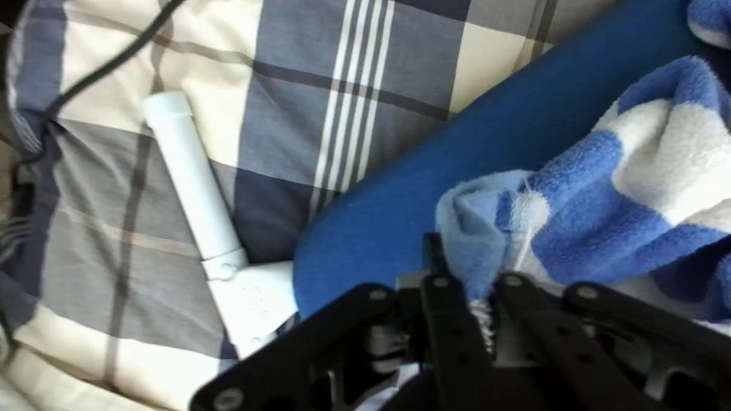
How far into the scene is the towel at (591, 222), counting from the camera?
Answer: 0.202 metres.
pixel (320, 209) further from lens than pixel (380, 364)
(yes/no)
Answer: Yes.
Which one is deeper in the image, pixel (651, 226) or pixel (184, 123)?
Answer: Pixel (184, 123).
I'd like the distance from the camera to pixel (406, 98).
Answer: 0.365 metres.
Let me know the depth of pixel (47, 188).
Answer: 0.373 metres.
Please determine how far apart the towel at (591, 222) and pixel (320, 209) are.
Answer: 0.209 metres.
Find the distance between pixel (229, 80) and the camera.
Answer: 0.343 metres.
